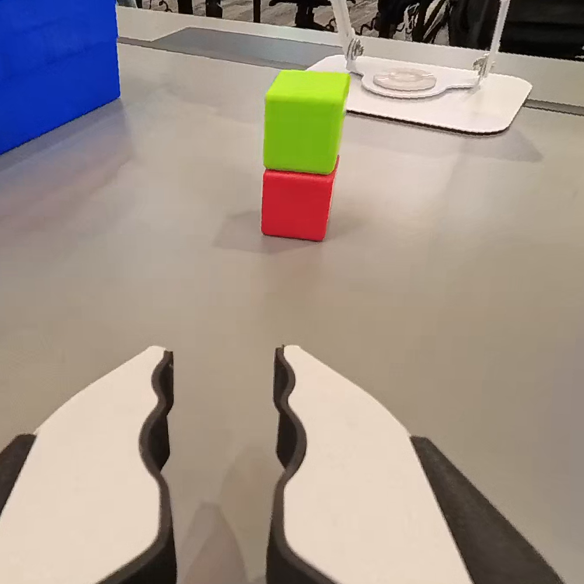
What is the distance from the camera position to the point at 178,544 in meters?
0.153

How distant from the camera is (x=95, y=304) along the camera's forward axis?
258 millimetres

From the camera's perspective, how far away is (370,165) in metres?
0.418

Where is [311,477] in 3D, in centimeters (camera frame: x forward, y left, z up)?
(8.0, -0.3, -3.3)

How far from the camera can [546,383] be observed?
234mm

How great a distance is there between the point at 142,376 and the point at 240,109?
44.8 centimetres

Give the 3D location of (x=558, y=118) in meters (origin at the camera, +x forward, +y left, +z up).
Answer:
(0.512, -0.236, 0.146)

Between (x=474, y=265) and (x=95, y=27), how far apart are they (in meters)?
0.394

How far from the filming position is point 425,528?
0.072 meters

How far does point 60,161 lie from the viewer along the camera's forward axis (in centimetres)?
40.4

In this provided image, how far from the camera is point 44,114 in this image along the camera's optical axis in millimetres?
436

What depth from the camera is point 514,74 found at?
2.020 feet

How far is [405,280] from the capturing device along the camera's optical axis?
295 mm

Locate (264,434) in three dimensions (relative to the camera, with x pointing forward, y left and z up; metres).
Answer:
(0.197, 0.012, -0.063)
